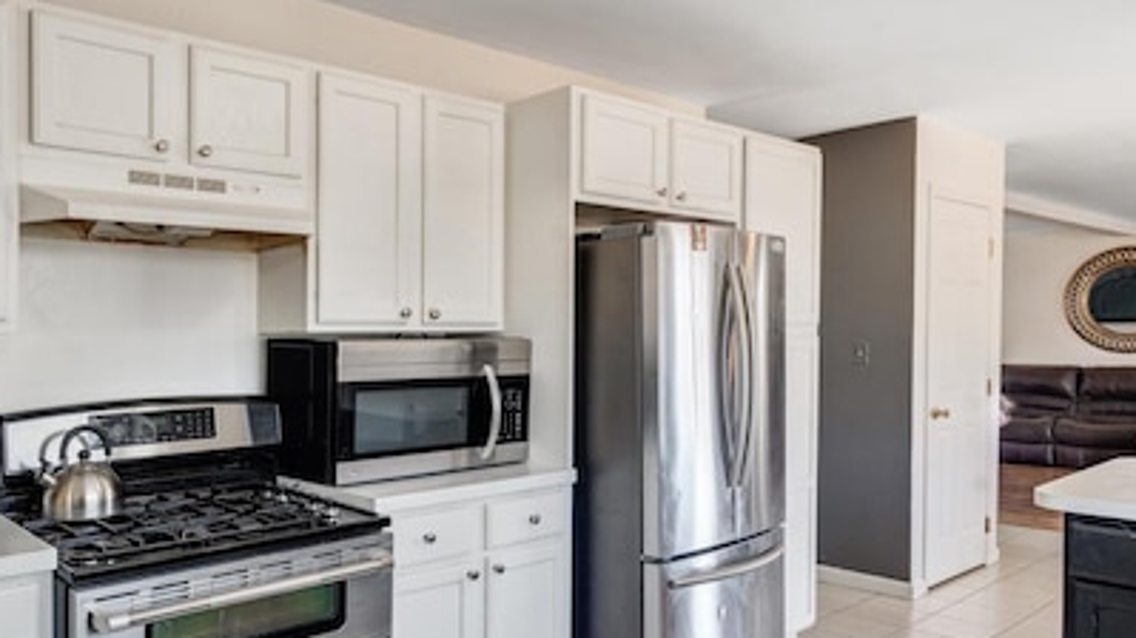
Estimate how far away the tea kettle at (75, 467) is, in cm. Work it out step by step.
Endpoints: (80, 424), (80, 522)
Actual size: about 23.2 cm
Apparent size = 522 - 424 = 98 px
Focal length: about 940 px
Depth = focal length * actual size / apparent size = 940 * 23.2 / 98 = 222.5 cm
